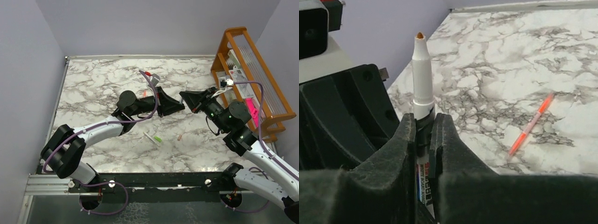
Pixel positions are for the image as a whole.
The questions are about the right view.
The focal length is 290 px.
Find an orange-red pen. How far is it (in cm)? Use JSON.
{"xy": [532, 123], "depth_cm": 50.8}
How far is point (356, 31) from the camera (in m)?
0.803
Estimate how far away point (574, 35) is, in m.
0.599
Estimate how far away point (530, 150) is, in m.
0.480
